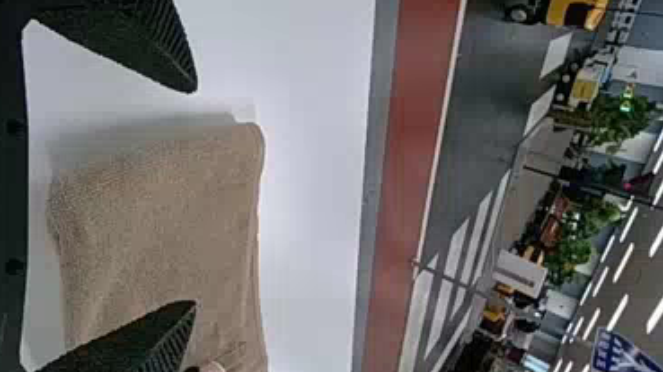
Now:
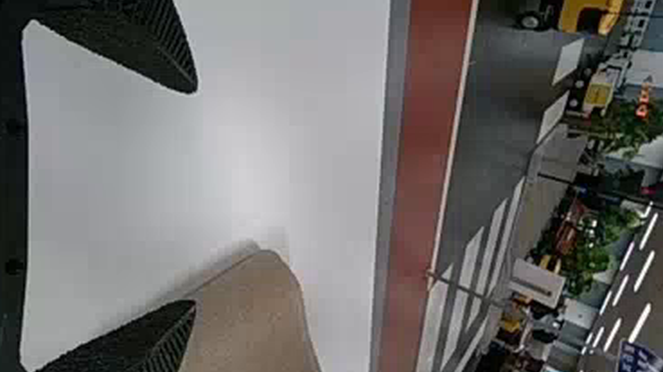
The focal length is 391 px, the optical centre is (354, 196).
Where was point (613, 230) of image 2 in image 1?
[595, 223]
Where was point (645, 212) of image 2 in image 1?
[626, 206]
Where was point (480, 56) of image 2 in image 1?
[469, 48]
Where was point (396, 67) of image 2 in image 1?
[384, 57]
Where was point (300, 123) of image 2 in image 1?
[287, 107]
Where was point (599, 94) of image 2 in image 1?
[585, 89]
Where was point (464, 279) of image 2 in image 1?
[449, 269]
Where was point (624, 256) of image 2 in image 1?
[605, 248]
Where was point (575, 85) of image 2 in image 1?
[562, 79]
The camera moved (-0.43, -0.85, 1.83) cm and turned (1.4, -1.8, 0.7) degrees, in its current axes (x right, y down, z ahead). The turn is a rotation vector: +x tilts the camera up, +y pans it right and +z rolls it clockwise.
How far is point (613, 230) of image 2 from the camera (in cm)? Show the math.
Match in image 1: (595, 223)
Lens distortion: small
With the camera's turn undone = (595, 223) rotated by (-1.4, 1.8, -0.7) degrees = (613, 230)
Parallax in x = 613 - 613 = 0 px, too small to triangulate
Depth ≈ 1194.7 cm
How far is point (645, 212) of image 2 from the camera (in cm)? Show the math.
Match in image 1: (626, 206)
Lens distortion: small
With the camera's turn undone = (626, 206) rotated by (-1.4, 1.8, -0.7) degrees = (645, 212)
Parallax in x = 645 - 645 = 0 px, too small to triangulate
Depth ≈ 1198.3 cm
